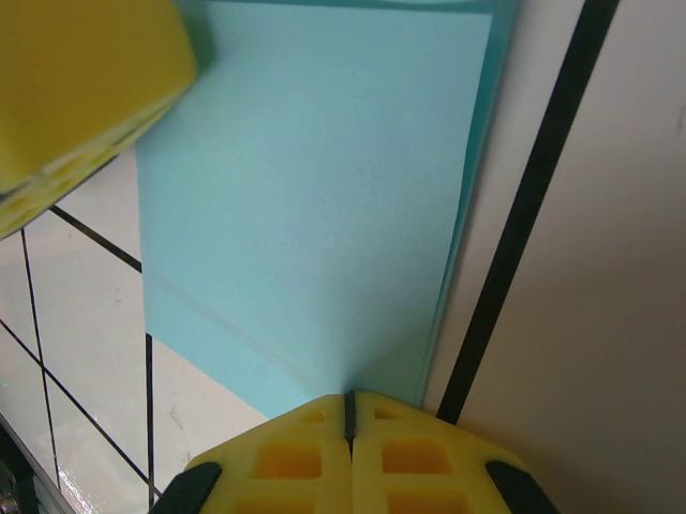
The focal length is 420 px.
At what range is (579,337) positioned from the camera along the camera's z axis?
0.210 feet

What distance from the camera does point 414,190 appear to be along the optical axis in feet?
0.243

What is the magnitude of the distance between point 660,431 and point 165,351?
131 mm

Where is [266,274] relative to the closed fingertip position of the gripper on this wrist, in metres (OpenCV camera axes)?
(-0.020, -0.031, 0.008)

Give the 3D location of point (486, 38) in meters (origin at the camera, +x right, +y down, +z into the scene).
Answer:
(0.021, -0.033, 0.061)

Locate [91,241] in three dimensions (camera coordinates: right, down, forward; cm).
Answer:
(-9.1, -0.7, 15.2)

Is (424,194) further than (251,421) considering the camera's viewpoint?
No

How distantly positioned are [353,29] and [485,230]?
41 mm

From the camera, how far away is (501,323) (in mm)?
71

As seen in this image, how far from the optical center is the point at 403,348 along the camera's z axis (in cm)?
8.3

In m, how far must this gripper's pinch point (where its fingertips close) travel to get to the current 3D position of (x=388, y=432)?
0.022

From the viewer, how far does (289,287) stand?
98mm

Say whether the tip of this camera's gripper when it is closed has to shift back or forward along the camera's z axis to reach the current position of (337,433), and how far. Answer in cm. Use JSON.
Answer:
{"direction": "back", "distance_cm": 2.1}

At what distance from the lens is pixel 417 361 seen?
82 millimetres

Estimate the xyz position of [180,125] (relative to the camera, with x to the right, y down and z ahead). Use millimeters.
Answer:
(-41, -34, 106)

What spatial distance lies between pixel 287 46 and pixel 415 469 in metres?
0.082

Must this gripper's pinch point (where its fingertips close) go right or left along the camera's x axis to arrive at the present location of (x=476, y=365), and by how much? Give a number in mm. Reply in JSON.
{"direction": "right", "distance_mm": 22}

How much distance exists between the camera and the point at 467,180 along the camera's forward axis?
0.068 m

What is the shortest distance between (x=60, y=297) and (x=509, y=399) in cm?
18.9

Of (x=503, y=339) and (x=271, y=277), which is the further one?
(x=271, y=277)

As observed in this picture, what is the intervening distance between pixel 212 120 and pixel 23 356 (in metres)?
0.226

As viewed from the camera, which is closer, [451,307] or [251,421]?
[451,307]

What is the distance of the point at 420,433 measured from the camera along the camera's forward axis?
72 millimetres

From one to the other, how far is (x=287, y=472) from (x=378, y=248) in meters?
0.043

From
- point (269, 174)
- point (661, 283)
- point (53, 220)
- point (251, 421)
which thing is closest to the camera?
point (661, 283)

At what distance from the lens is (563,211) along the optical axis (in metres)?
0.061

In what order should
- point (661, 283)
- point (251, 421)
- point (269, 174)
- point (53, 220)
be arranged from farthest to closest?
point (53, 220) → point (251, 421) → point (269, 174) → point (661, 283)
